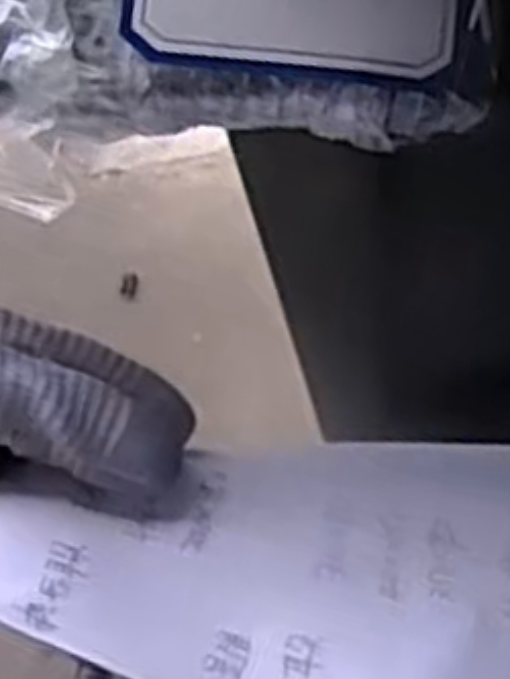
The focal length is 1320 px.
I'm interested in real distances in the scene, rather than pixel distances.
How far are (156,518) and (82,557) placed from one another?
20 millimetres

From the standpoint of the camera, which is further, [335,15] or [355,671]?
[355,671]

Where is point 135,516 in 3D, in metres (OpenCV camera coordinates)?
(-0.025, 0.038, 0.294)

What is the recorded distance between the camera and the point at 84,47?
25.4 centimetres

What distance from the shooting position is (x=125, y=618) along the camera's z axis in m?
0.27

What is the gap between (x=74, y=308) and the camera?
54.78 inches

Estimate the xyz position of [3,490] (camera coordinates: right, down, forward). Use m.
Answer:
(-0.053, 0.031, 0.291)

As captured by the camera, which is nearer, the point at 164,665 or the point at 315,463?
the point at 164,665

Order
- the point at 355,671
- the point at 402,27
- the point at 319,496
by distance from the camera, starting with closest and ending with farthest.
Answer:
the point at 402,27
the point at 355,671
the point at 319,496

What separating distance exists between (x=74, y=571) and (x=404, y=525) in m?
0.07

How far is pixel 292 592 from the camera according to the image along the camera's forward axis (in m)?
0.29

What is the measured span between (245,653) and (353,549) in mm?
35

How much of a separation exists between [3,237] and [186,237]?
0.19 meters

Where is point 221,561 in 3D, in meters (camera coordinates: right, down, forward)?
(-0.007, 0.047, 0.289)

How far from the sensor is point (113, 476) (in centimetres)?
28.4

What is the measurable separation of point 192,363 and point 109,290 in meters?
0.12

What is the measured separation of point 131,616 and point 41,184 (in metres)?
0.09

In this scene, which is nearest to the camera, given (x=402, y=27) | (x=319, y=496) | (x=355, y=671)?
(x=402, y=27)

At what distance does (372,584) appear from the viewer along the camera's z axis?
28.9 cm

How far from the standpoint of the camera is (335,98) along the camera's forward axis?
25.0 cm

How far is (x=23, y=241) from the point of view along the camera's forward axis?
4.569 feet

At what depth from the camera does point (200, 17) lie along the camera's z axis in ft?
0.82

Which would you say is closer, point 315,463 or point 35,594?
point 35,594
